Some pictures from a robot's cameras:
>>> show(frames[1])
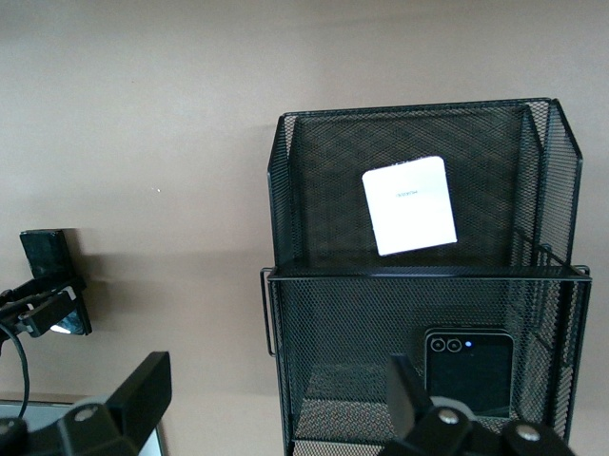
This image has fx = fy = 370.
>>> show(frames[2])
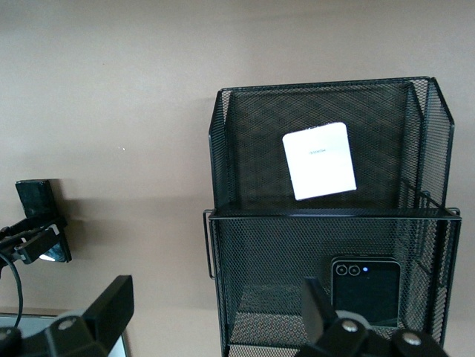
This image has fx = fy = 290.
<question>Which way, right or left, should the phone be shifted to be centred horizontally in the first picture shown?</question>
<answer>Left</answer>
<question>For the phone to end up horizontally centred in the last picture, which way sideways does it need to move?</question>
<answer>Left</answer>
